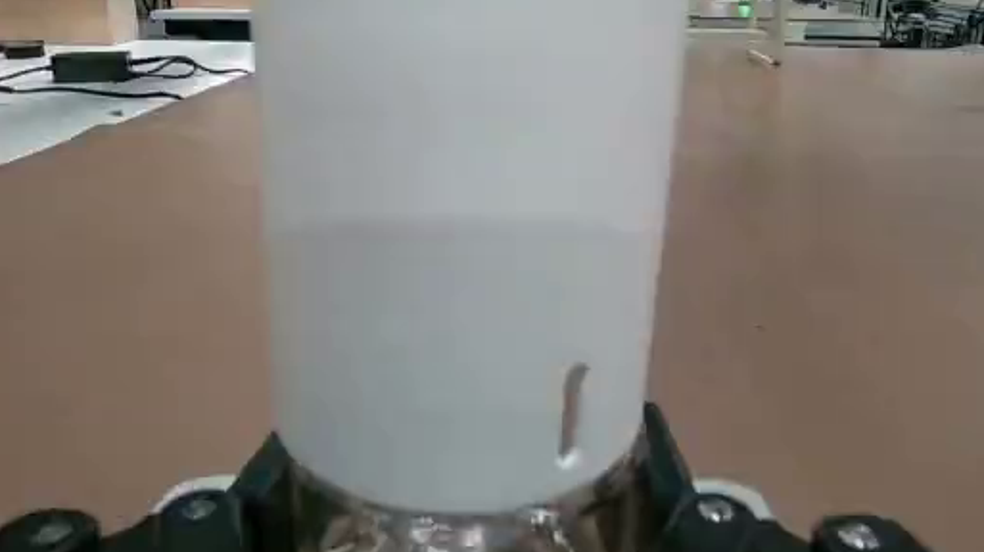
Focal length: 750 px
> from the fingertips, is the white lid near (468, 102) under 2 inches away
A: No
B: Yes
A
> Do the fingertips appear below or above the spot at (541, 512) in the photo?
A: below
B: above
B
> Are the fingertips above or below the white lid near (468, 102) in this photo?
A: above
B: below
B
